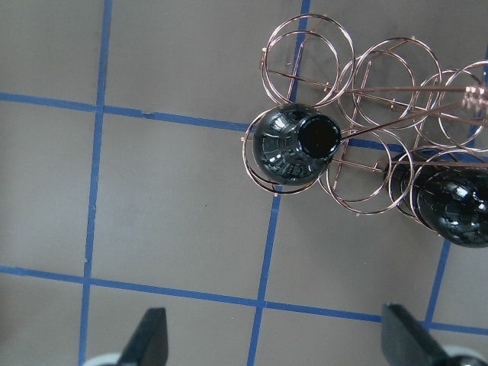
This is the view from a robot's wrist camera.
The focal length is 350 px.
Relative to my fingers, the bottle near 297,140 is on my right.
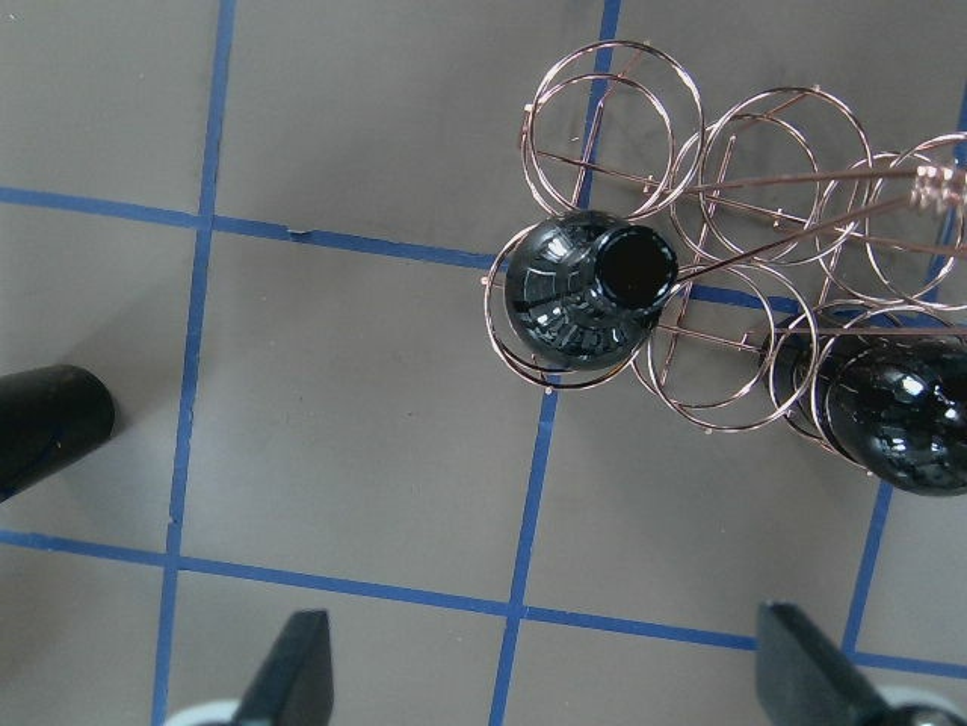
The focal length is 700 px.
Relative to my fingers, the bottle near 593,276 is on my right.
